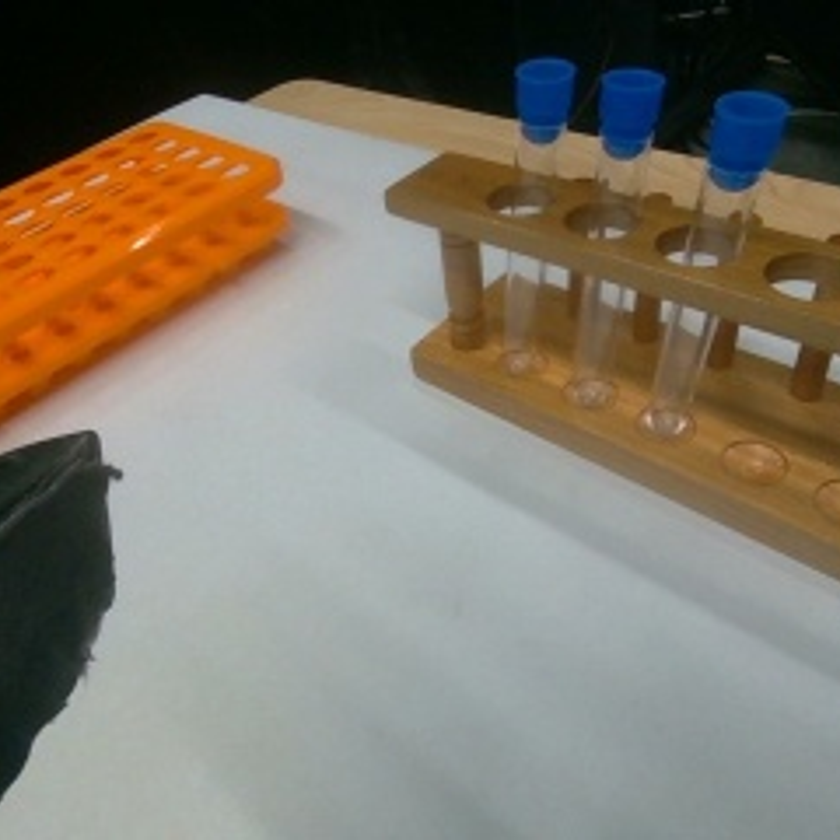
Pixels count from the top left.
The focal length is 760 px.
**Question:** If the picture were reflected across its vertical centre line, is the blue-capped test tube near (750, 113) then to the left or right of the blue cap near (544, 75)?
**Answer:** left

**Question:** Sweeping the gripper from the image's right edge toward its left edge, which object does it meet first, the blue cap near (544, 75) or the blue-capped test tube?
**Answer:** the blue-capped test tube

